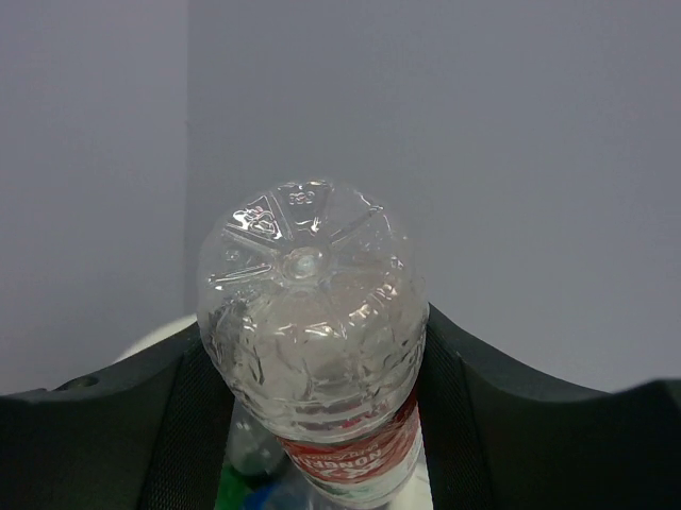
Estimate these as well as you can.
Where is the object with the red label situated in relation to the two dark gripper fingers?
Between the gripper fingers
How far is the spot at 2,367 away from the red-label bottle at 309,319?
roughly 0.384 m
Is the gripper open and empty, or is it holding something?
The gripper is closed around an object and is holding it.
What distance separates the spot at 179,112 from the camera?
That's 0.440 m.
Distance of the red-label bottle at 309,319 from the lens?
About 0.095 m.
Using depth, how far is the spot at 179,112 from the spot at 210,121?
Roughly 0.034 m in a straight line.
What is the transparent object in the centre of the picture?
Bottle
